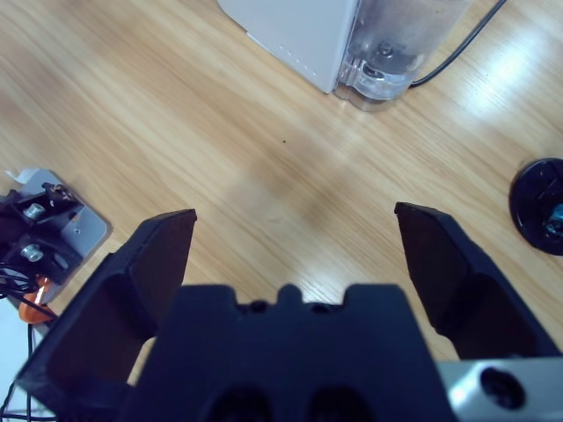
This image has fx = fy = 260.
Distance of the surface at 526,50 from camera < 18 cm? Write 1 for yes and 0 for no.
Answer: 0
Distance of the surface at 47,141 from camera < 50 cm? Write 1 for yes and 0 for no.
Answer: 1
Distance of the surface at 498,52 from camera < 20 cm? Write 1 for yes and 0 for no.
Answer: 0
